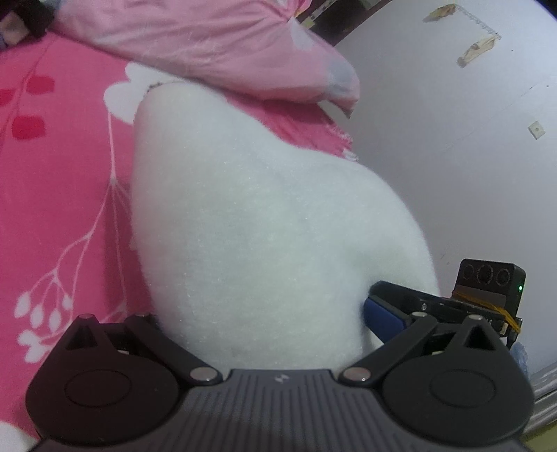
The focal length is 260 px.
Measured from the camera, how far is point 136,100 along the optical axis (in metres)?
0.280

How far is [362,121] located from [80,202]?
1714mm

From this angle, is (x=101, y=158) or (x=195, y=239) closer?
(x=195, y=239)

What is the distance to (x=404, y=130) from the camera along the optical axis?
1346 mm

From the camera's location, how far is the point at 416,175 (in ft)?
4.306

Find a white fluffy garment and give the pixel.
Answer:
(244, 209)

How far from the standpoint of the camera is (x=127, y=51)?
0.936 ft

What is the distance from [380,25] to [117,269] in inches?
87.51

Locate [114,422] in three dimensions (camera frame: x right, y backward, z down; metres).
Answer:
(-0.036, -0.036, 0.040)

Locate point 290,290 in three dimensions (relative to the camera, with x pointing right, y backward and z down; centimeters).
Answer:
(0.4, -9.8, 2.0)

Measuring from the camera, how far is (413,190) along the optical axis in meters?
1.330

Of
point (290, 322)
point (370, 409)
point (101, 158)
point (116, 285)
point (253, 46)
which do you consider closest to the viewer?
point (370, 409)

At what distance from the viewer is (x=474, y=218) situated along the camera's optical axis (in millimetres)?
1091

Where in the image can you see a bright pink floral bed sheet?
(52, 209)

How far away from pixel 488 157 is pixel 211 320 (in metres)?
1.540

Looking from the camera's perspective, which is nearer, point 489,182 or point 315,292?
point 315,292

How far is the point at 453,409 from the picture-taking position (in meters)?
0.038

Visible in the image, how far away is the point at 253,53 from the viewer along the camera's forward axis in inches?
16.38

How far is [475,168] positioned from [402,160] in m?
0.454

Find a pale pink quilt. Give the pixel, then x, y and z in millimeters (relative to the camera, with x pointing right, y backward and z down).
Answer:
[209,38], at (-129, -353, -360)
